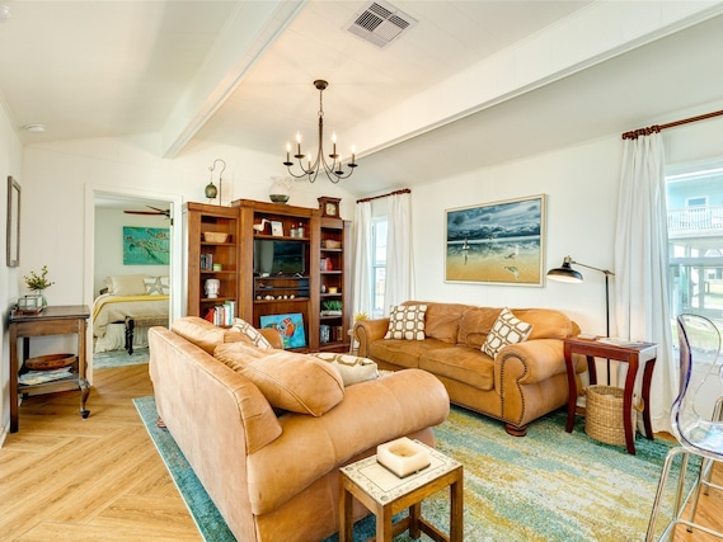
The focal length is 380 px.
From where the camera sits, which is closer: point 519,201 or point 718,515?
point 718,515

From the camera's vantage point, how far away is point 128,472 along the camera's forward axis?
232 centimetres

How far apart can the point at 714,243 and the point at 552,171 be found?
1367 millimetres

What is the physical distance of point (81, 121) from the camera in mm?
3291

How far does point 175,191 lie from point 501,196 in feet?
11.9

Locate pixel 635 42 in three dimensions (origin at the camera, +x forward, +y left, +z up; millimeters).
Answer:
(1969, -1488, 1237)

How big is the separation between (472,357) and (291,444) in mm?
2127

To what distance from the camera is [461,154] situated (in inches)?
155

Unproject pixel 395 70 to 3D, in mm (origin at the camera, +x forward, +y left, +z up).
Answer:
(2819, -266, 1514)

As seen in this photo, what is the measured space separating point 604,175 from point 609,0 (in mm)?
1500

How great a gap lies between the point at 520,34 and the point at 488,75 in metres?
0.32

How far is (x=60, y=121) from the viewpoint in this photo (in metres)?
3.16

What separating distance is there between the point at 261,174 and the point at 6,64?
281 centimetres

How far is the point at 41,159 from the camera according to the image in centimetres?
370

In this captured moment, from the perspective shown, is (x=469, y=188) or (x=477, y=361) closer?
(x=477, y=361)

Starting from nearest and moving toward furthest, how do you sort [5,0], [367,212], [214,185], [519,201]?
[5,0] → [519,201] → [214,185] → [367,212]

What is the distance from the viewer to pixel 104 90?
2782 mm

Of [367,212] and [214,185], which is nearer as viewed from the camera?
[214,185]

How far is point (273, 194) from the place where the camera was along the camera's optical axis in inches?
186

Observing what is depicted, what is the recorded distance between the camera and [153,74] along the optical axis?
2.70 metres

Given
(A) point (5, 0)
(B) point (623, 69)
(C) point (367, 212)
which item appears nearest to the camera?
(A) point (5, 0)

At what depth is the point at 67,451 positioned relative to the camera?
102 inches

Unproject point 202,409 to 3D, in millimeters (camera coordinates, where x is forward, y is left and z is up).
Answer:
(1765, 728, -640)
